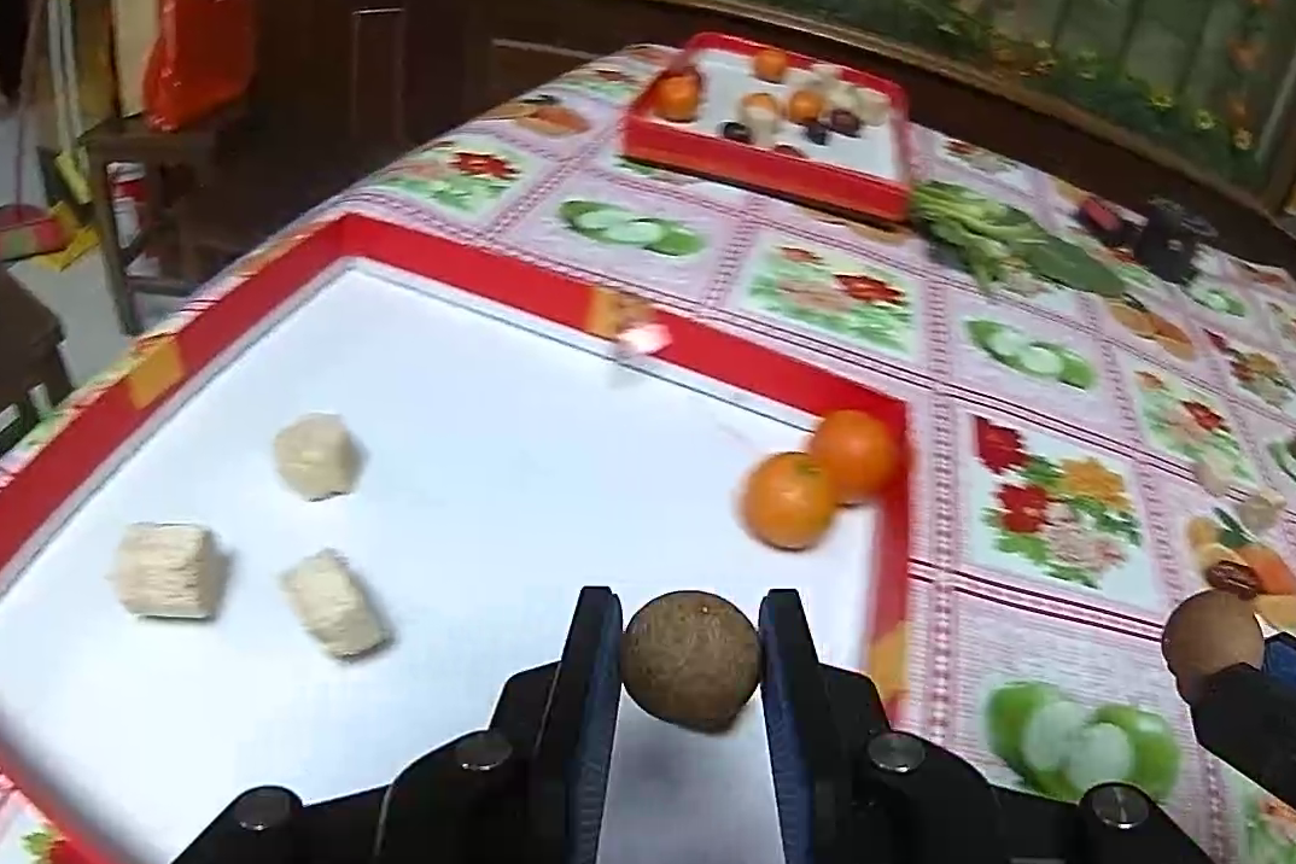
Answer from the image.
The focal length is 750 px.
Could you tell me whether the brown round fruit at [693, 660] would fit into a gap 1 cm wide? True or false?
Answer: False
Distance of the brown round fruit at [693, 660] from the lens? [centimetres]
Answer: 10.5
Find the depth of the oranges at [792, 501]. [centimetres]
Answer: 22.3
